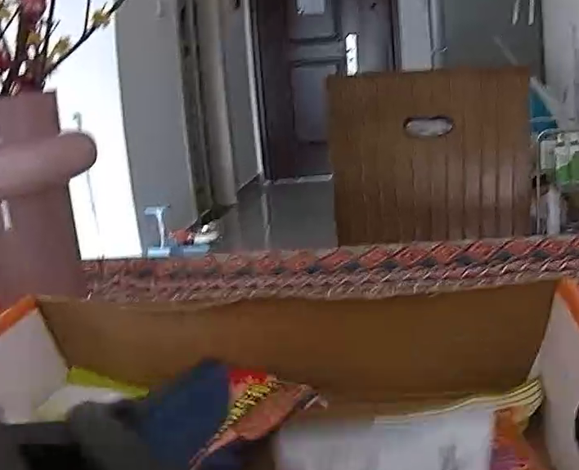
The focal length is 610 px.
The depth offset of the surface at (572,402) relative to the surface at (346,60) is -433.0 cm.
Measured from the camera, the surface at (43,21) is 45.7 cm away.
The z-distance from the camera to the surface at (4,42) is 43.5 cm.
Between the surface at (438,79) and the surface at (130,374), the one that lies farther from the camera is the surface at (438,79).
